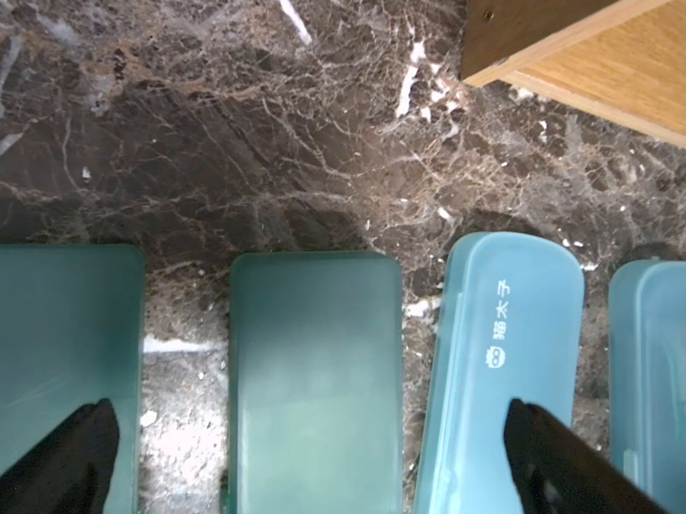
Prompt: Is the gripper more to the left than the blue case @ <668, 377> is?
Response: yes

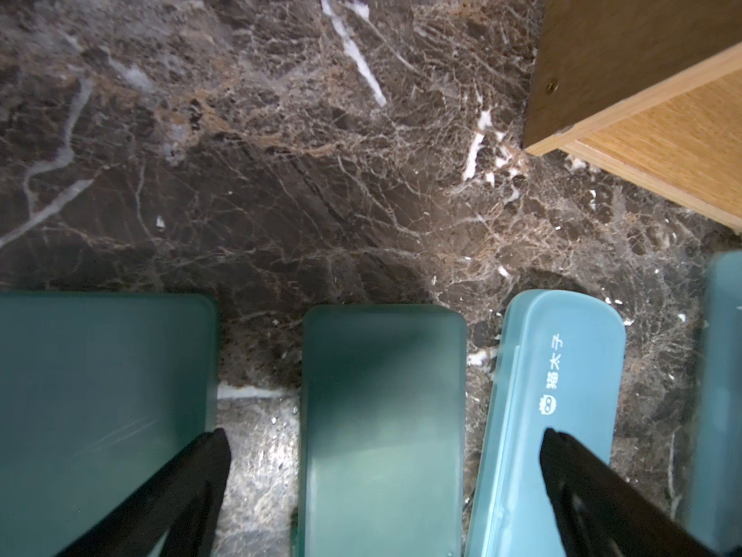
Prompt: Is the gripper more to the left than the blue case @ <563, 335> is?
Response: yes

